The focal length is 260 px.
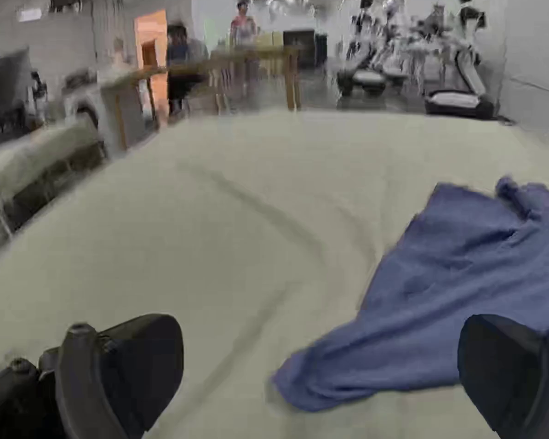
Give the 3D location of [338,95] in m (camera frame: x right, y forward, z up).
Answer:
(0.934, 3.580, 1.889)

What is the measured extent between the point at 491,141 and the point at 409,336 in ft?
2.915

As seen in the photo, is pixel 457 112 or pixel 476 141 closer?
pixel 476 141

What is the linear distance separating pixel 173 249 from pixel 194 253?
0.145 feet

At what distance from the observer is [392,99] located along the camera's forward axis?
336.7 cm

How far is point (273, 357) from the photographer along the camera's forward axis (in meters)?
0.265

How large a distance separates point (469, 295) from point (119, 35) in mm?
8450

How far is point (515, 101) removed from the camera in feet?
6.241

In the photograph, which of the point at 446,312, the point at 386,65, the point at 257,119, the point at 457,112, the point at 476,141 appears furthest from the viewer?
the point at 386,65

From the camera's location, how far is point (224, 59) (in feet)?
5.182

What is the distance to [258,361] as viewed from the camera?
262mm

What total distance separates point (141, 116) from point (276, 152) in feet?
7.999

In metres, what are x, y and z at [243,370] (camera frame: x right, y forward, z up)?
(-0.039, 0.256, -0.163)

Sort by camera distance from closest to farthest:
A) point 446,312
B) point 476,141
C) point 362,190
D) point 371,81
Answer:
point 446,312 → point 362,190 → point 476,141 → point 371,81

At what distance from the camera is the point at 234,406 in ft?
0.733

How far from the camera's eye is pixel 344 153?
2.235 feet

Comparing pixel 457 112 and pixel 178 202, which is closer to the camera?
pixel 178 202

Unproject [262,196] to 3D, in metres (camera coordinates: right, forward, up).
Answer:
(-0.025, 0.541, 0.048)

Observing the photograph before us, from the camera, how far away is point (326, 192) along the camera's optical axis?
524 millimetres

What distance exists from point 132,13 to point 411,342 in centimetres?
856.6

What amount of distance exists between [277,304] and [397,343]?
5.93 inches

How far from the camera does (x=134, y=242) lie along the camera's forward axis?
1.504ft

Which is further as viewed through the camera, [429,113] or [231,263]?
[429,113]
